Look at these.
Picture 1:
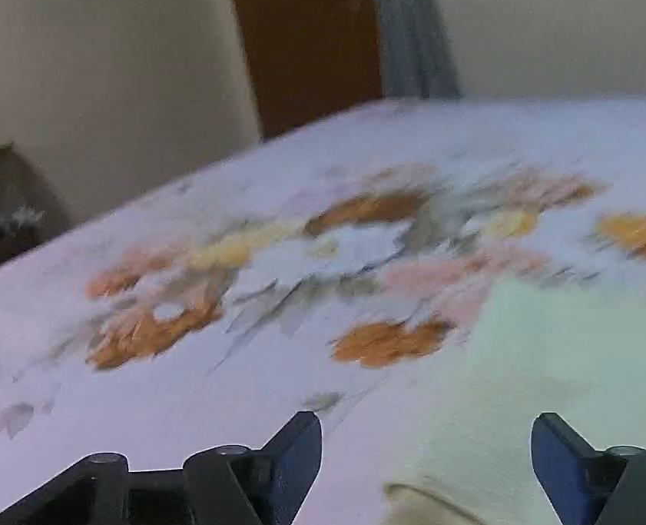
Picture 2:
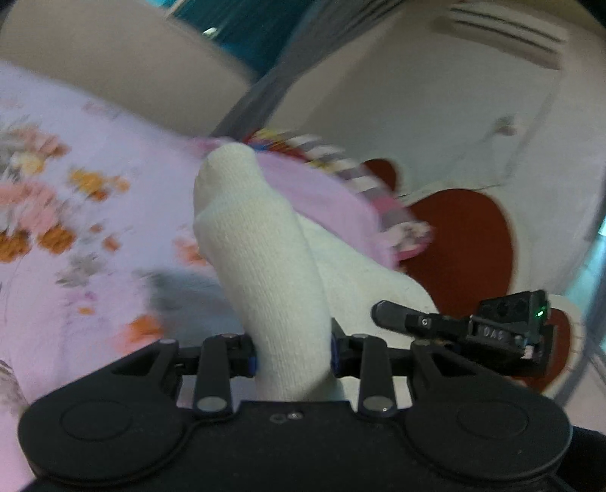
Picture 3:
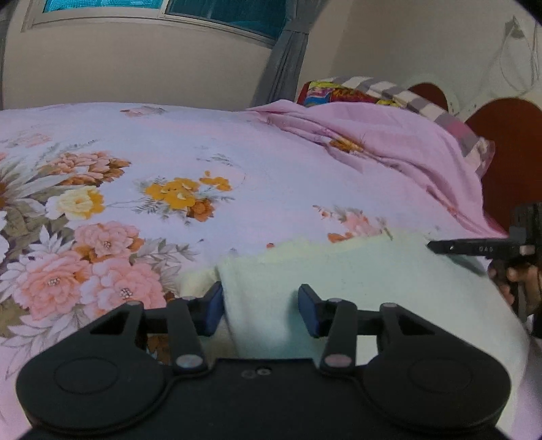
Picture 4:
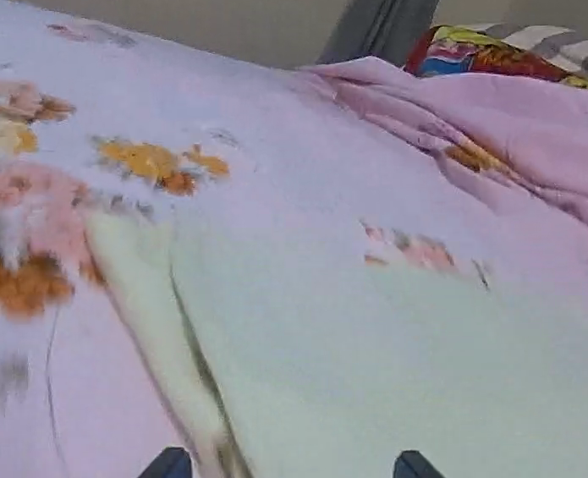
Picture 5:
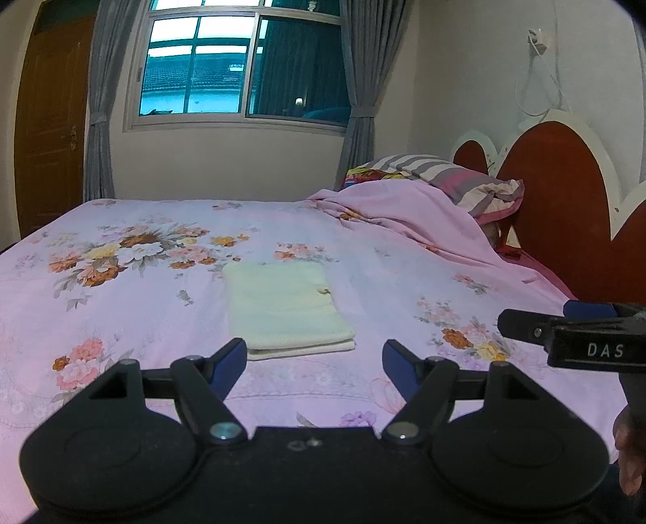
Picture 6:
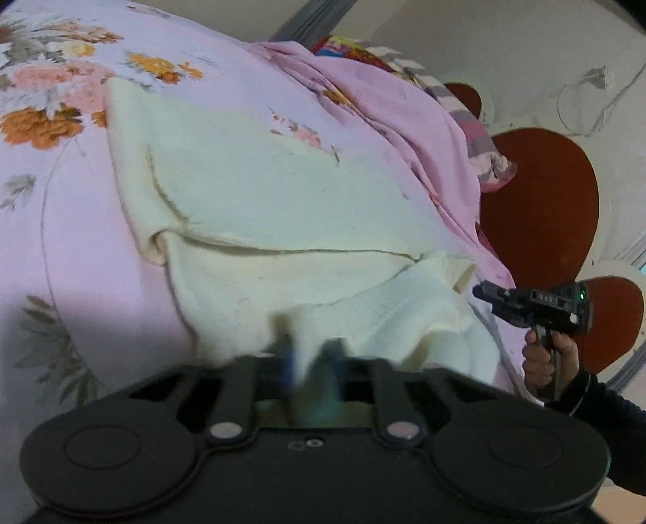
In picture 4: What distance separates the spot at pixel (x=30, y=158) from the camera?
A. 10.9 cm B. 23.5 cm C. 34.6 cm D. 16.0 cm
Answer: C
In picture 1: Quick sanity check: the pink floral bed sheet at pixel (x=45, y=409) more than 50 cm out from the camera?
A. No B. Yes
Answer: A
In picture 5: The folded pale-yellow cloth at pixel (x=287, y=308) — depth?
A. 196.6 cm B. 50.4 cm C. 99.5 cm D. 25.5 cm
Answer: B
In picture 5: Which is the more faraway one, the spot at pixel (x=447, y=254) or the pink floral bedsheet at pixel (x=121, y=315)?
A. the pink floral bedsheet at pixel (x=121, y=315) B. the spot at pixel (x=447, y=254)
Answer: B
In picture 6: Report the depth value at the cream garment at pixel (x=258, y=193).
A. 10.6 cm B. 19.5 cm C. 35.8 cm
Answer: B
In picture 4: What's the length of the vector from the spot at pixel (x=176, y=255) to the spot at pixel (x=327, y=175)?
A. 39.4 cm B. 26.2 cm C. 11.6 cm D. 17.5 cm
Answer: B
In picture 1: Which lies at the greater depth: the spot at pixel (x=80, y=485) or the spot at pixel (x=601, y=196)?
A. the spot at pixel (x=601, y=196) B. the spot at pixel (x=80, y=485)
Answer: A
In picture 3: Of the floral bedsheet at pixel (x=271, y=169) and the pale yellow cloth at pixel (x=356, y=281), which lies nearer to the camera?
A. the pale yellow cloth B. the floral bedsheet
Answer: A
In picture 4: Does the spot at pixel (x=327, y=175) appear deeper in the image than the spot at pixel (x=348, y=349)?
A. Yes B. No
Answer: A
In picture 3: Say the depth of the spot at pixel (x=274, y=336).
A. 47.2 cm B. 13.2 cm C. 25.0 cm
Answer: B
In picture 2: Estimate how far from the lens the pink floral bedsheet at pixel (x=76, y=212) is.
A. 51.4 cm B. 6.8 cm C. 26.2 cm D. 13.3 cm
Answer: C
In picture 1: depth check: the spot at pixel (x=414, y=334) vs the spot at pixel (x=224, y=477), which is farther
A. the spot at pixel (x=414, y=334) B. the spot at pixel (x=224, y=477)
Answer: A
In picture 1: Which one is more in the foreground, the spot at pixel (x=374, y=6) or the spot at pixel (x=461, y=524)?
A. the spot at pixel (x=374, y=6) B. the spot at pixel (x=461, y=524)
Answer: B
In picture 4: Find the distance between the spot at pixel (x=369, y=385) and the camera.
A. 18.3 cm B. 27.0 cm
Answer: B
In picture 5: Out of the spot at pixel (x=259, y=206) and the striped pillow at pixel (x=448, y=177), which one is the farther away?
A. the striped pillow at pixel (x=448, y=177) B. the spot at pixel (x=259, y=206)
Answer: B
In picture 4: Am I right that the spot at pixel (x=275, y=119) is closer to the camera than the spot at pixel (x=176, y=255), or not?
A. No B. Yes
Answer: A
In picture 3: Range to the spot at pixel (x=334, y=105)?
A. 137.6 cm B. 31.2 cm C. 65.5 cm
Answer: C
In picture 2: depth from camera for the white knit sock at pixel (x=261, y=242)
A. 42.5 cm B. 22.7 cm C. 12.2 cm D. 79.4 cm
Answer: C
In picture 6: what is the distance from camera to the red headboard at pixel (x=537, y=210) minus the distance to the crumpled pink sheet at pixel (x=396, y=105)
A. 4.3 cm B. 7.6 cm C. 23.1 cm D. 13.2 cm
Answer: C
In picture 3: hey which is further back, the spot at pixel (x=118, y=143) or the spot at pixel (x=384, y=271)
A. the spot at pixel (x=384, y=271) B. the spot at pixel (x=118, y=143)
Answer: B
